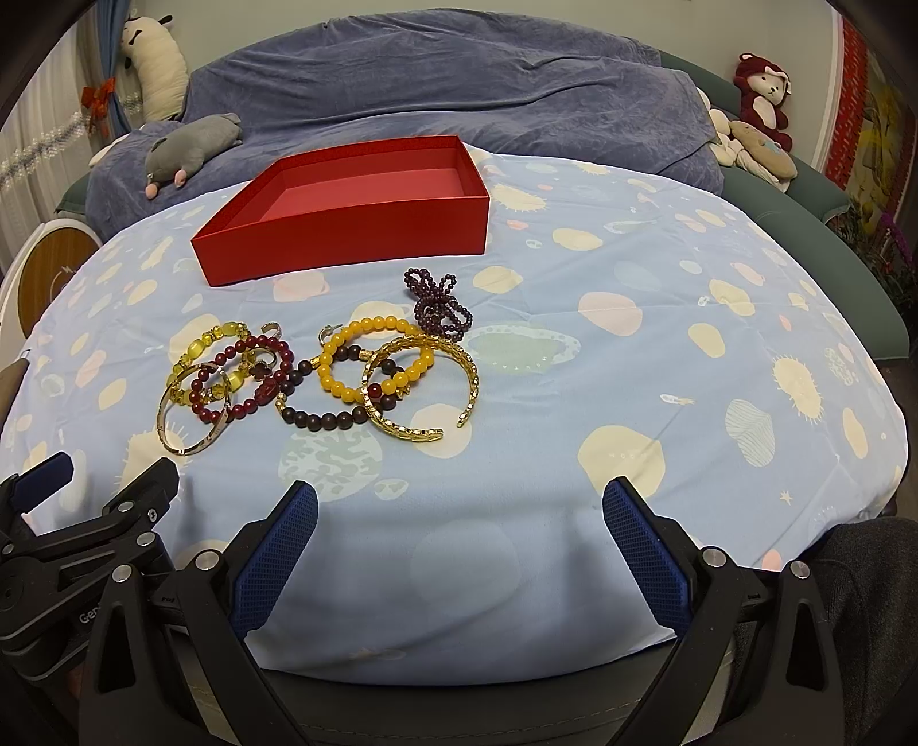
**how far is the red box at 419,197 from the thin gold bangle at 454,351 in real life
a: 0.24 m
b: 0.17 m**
a: 0.24 m

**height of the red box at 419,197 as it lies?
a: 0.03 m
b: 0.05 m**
b: 0.05 m

